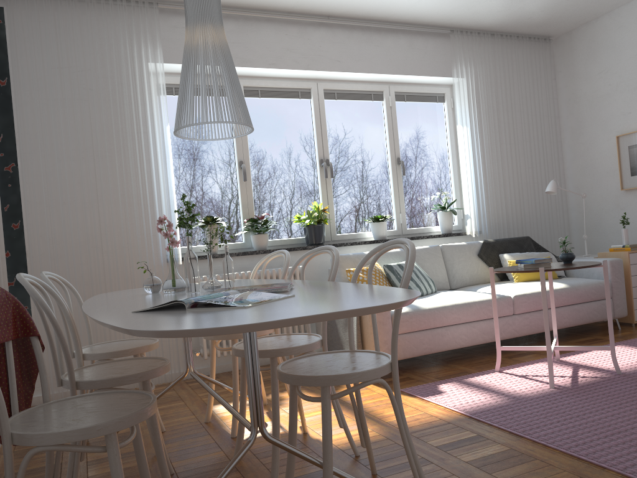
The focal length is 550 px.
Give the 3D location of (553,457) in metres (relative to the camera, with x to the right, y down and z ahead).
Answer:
(0.93, 0.83, 2.19)

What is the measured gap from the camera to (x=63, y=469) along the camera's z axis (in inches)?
100

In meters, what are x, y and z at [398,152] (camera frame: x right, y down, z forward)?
(0.78, -0.94, 5.35)

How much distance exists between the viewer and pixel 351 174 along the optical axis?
5.19 metres

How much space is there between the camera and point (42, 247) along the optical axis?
3822 millimetres

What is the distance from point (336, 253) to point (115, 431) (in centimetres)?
128

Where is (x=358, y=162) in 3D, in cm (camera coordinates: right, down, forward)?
(38, -81, 522)

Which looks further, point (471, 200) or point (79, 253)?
point (471, 200)

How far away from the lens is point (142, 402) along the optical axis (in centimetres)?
160

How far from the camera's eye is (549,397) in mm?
2923

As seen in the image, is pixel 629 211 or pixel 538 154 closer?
pixel 629 211

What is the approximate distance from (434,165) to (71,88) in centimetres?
337

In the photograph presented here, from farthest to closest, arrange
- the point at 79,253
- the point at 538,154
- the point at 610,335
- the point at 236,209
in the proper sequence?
the point at 538,154, the point at 236,209, the point at 79,253, the point at 610,335

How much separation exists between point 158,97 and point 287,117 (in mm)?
1218

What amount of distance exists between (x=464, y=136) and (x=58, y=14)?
358 centimetres

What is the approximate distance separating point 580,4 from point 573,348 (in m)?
3.40

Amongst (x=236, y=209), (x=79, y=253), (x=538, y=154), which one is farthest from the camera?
(x=538, y=154)

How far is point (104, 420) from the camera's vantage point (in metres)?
1.45

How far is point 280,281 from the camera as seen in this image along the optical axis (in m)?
2.60

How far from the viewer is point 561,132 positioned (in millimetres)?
5912

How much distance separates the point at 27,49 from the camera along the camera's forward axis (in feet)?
12.6

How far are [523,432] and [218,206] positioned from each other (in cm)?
306

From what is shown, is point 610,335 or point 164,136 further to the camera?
point 164,136
